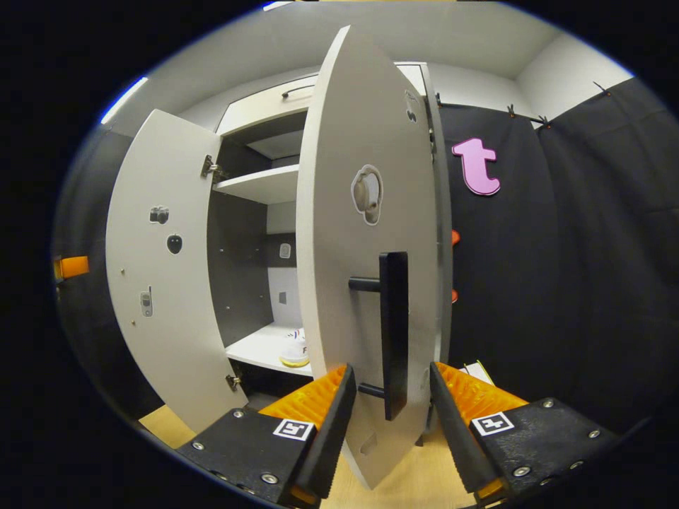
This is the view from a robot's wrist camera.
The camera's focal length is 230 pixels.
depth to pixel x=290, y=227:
70.0 centimeters.
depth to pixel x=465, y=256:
68.1 centimeters.
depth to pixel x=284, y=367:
42.4 centimeters.
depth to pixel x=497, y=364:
62.1 centimeters.
